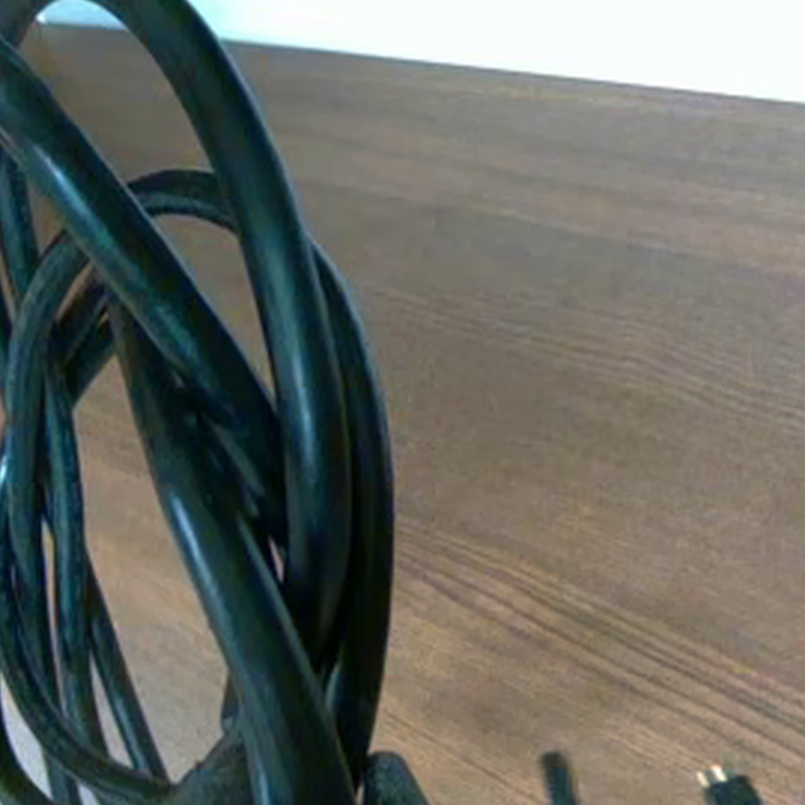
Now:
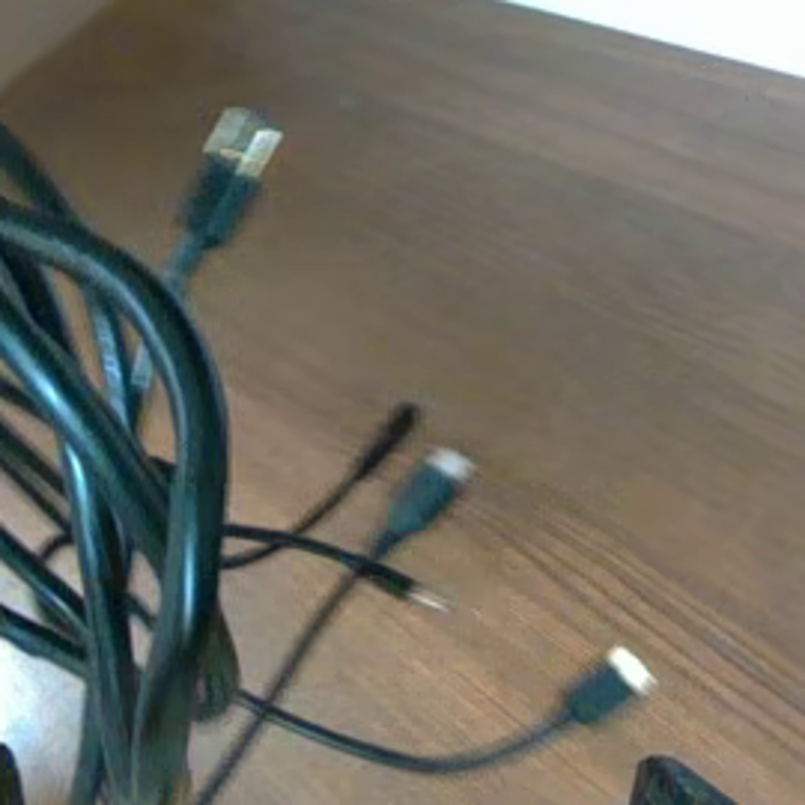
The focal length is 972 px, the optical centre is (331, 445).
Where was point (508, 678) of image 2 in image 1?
[431, 708]
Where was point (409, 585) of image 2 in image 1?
hidden
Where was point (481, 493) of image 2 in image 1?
hidden
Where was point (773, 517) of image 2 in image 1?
[653, 504]
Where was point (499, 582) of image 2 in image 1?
[408, 616]
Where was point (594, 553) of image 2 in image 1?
[493, 569]
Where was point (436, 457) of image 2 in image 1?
hidden
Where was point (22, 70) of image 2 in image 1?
out of view
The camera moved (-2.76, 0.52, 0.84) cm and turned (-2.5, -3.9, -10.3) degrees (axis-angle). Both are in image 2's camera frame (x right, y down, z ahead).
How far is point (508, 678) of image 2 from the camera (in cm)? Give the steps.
In image 1: (431, 708)
Lens distortion: small
With the camera's turn undone = (431, 708) rotated by (2.5, 3.9, 10.3) degrees = (452, 684)
Disparity in x = 452 - 508 = -56 px
Pixels from centre = 452 - 331 = 121 px
Depth = (focal length * move right - pixels from centre * move ahead) / disparity = (972 * (-2.76) - 121 * 0.84) / (-56) = (-2682.72 - 101.64) / (-56) = -2784.36 / (-56) = 49.7 cm
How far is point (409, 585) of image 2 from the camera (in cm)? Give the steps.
In image 1: hidden, so can't triangulate
Estimated depth: about 53.5 cm
